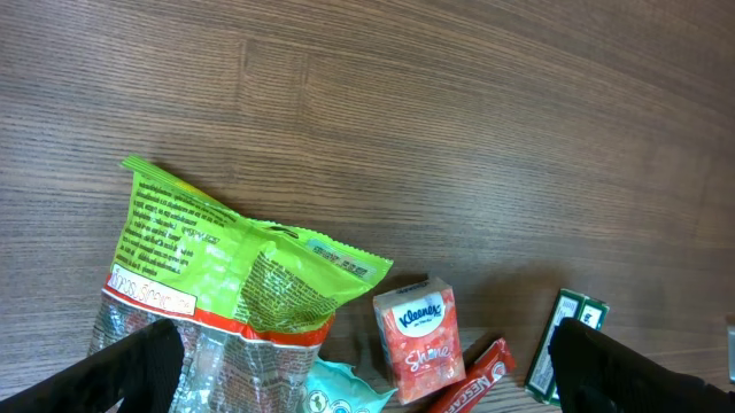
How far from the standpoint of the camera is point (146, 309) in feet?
0.599

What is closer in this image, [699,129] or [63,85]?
[63,85]

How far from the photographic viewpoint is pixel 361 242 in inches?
10.04

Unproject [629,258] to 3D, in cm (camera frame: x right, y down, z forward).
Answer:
(25.8, 5.1, 36.5)

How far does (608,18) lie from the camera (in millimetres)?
317

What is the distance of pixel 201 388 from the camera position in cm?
18.4

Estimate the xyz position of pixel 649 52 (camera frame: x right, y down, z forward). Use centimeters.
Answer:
(26.0, -14.4, 34.1)

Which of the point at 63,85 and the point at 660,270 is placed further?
the point at 660,270

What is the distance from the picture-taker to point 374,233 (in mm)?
258

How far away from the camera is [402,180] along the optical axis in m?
0.261

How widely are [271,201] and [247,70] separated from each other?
0.256 feet

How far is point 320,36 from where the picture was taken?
0.229m

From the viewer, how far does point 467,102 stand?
27.4 cm

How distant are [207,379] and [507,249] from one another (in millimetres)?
233

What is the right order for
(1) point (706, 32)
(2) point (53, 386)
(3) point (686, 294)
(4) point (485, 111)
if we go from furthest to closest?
(3) point (686, 294)
(1) point (706, 32)
(4) point (485, 111)
(2) point (53, 386)

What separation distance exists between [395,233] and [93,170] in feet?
0.596

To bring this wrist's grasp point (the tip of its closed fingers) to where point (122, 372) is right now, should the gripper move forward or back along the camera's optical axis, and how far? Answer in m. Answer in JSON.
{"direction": "back", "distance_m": 0.022}

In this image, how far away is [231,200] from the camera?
8.69 inches

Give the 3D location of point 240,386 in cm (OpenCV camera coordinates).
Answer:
(-6.4, 9.0, 18.6)

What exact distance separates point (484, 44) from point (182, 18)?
20.1 cm

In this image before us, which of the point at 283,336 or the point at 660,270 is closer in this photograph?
the point at 283,336

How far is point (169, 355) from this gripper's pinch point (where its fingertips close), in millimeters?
48

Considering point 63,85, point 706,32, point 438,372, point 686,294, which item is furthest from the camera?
point 686,294

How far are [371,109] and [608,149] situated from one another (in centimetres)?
23.3

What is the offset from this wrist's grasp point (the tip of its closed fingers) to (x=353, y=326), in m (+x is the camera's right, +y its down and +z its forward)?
(-0.010, 0.049, 0.165)

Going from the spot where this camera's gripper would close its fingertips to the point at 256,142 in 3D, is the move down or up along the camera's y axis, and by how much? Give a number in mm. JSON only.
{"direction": "up", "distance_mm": 72}

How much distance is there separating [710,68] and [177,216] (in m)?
0.507
